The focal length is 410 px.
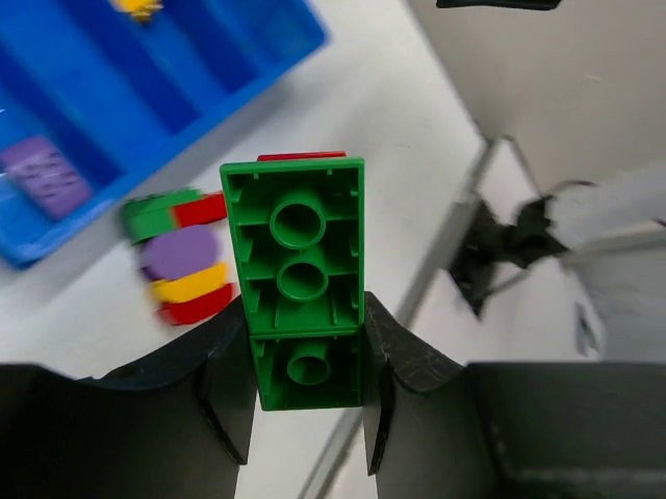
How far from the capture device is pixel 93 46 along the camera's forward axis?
13.33 inches

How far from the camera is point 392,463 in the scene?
7.1 cm

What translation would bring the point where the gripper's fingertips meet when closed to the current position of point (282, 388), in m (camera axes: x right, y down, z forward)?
(-0.009, 0.028, -0.013)

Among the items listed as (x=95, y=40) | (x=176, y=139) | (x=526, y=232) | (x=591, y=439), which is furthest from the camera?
(x=526, y=232)

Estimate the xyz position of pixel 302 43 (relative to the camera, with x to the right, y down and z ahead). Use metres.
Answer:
(-0.024, -0.221, 0.426)

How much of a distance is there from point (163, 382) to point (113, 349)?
291 mm

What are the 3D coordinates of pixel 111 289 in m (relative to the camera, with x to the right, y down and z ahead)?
(-0.169, 0.029, 0.322)

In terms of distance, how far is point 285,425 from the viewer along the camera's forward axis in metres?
0.403

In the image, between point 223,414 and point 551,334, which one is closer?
point 223,414

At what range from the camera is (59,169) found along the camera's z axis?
29.1 cm

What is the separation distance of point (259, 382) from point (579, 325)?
1.034m

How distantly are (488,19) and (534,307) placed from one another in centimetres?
54.8

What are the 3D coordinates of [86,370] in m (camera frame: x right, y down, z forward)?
(-0.178, 0.087, 0.302)

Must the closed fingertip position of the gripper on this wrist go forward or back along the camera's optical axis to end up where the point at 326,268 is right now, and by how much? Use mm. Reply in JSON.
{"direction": "back", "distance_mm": 33}

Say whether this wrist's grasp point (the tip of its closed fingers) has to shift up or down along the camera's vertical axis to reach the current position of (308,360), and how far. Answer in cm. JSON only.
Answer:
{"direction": "down", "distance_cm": 1.8}

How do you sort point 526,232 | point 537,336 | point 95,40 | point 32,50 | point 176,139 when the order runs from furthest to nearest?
point 537,336
point 526,232
point 95,40
point 32,50
point 176,139

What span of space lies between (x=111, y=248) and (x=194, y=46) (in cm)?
21.4

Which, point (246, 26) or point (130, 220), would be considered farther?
point (246, 26)

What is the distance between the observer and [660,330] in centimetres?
102.6

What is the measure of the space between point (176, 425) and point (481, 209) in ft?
2.374

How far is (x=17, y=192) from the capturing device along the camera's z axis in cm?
28.8

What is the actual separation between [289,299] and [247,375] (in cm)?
2.6

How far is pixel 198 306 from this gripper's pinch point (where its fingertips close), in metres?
0.211

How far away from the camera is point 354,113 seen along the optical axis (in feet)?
1.799

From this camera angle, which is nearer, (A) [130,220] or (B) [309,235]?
(B) [309,235]

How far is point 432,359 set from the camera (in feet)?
0.273

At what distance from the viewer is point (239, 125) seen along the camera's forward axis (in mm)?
427
